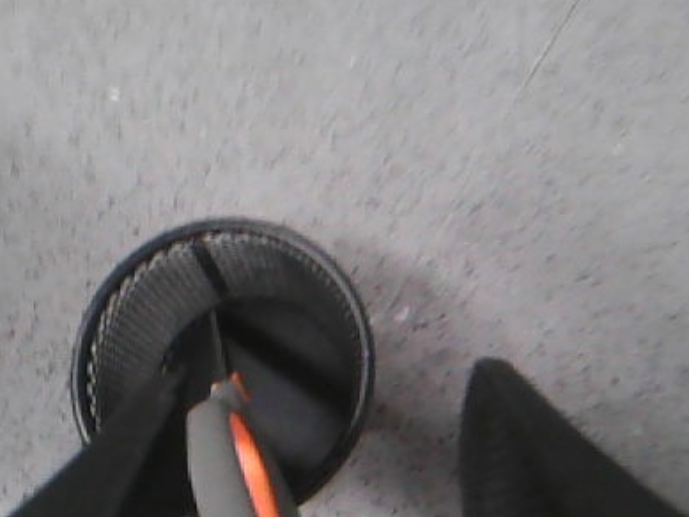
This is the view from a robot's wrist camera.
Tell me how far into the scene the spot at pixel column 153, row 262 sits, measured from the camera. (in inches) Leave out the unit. 10.4
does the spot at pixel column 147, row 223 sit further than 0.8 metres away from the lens No
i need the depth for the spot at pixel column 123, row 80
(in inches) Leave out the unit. 15.0
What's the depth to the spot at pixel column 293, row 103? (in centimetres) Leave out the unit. 37.9
